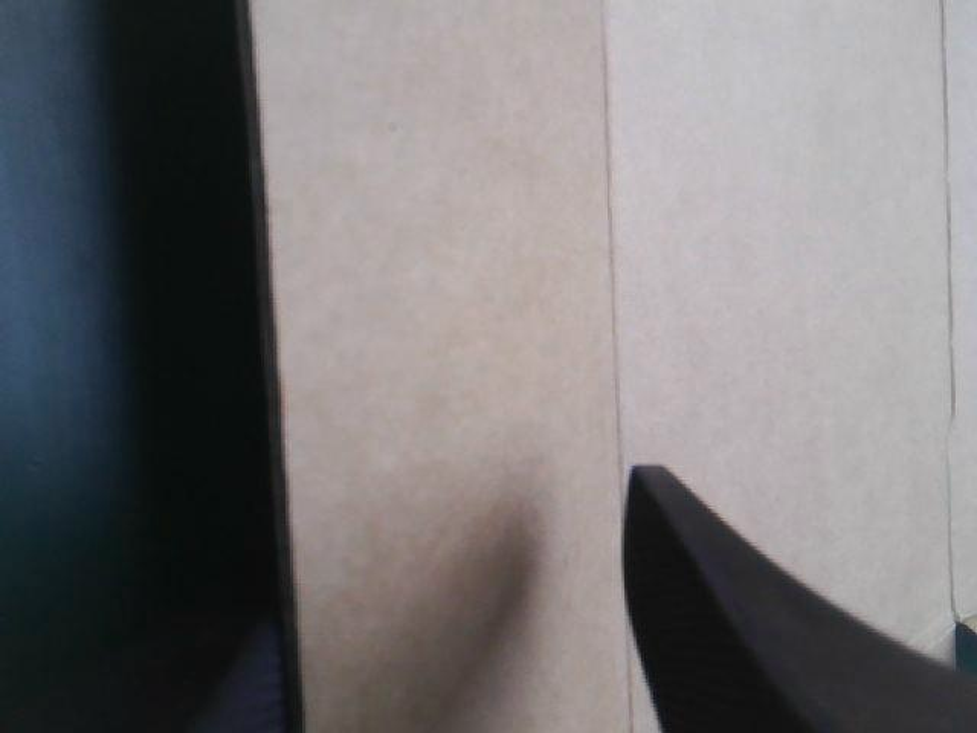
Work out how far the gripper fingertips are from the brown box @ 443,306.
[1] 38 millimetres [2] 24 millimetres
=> 1
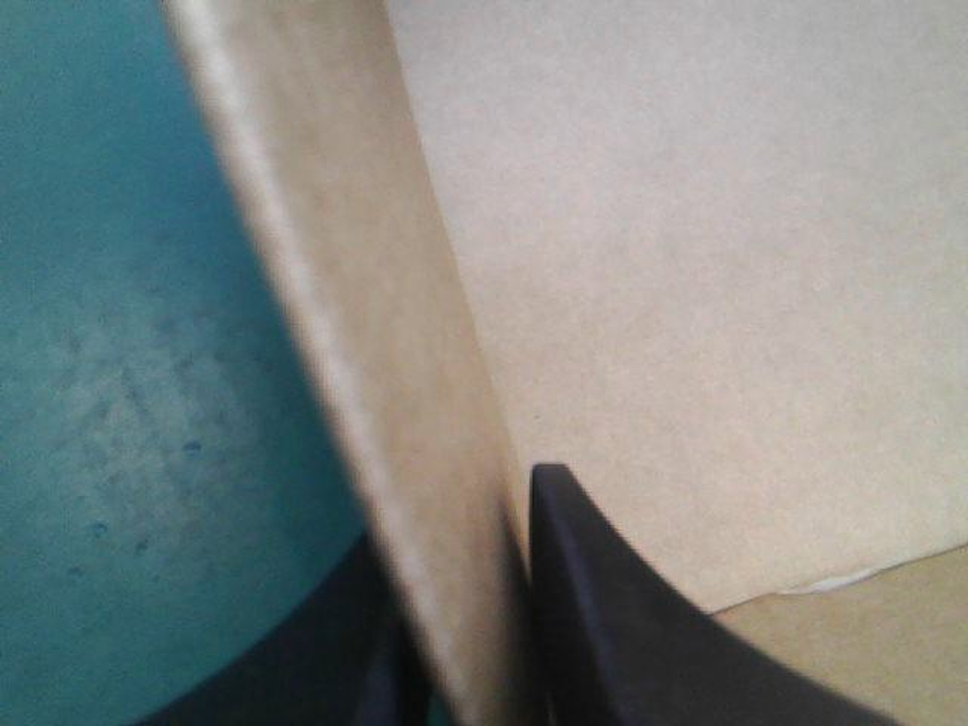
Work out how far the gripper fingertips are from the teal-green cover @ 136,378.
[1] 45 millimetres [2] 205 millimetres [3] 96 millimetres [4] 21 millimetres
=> 3
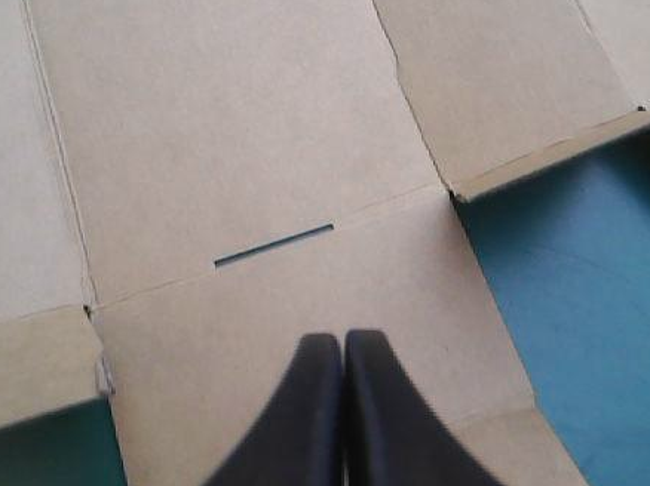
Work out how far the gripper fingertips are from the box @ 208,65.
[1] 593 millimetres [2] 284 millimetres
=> 2
